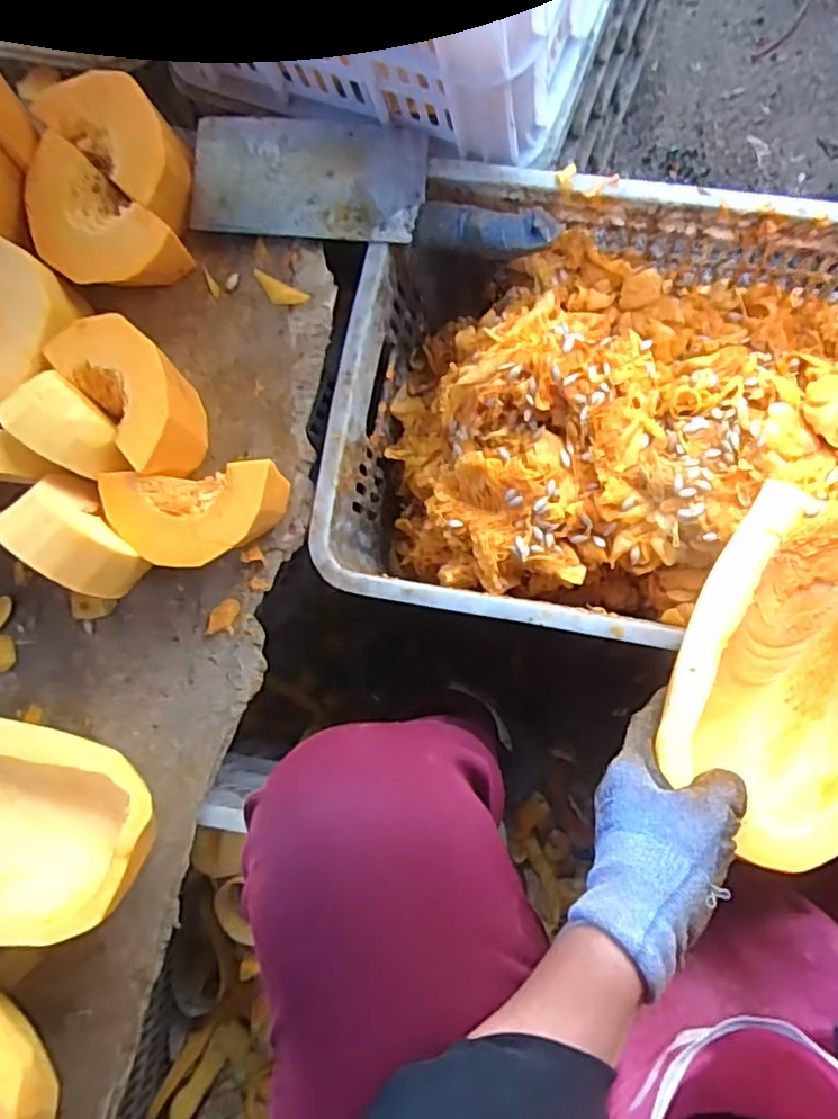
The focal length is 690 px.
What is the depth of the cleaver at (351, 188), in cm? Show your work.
Edge pixels: (192, 190), (557, 222)
Physical size ≈ 29.0 cm
Apparent size = √((557 − 192)² + (222 − 190)²) = 366 px
Distance = focal length × physical size ÷ apparent size = 690 × 29.0 ÷ 366 = 54.7 cm
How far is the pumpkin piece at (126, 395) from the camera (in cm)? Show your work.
Edge pixels: (75, 321), (195, 471)
Physical size ≈ 14.4 cm
Apparent size = √((195 − 75)² + (471 − 321)²) = 192 px
Distance = focal length × physical size ÷ apparent size = 690 × 14.4 ÷ 192 = 51.8 cm
